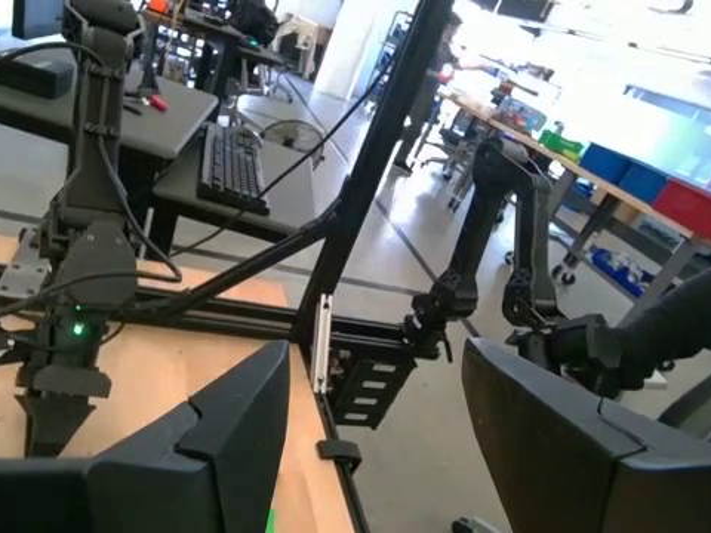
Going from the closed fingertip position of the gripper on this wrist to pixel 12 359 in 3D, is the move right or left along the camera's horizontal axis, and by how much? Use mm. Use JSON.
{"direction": "left", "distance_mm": 307}

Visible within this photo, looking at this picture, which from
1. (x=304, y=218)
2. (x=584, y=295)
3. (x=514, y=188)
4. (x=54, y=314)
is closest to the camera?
(x=54, y=314)

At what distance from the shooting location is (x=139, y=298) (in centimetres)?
70.6

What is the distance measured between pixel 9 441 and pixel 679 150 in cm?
583.9

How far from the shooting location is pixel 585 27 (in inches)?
207.14

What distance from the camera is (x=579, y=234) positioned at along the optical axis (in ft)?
12.755

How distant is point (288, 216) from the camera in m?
1.026

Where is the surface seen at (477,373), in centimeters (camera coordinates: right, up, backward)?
(2.5, -2.2, -9.8)

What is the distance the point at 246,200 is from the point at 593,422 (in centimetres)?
96.3

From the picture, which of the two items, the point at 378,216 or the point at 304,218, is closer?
the point at 304,218

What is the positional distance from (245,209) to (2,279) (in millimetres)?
461

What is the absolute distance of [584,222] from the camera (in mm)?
3970

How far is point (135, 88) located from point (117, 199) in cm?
81.6

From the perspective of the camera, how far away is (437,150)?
17.753 ft

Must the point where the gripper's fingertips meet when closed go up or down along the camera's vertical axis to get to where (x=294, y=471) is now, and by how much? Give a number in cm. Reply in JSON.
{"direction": "down", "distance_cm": 23.0}

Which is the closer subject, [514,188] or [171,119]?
[514,188]

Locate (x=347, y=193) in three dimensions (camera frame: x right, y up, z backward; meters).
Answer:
(-0.013, 0.103, -0.680)

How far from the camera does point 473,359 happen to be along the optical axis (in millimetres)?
101

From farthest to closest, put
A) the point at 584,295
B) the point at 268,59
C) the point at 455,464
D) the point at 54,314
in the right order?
the point at 584,295 → the point at 268,59 → the point at 455,464 → the point at 54,314

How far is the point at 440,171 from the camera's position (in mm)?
5503

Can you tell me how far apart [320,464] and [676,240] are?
3.489 meters

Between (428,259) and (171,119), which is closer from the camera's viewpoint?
(171,119)

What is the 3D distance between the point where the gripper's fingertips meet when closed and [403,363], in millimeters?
794

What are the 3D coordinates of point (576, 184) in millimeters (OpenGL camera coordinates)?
(1762, 657, -3927)

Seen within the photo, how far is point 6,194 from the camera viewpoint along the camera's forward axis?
225.4 cm

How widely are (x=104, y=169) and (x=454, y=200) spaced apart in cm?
458.8

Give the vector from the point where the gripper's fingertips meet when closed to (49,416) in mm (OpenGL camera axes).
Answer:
(-275, -113, -296)
